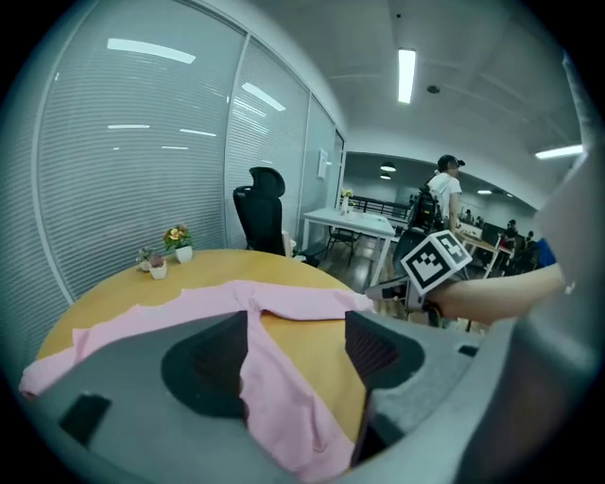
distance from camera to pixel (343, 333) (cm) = 29
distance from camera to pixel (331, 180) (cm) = 285
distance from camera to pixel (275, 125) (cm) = 110
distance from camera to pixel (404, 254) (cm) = 125
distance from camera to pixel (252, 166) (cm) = 105
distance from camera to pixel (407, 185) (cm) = 326
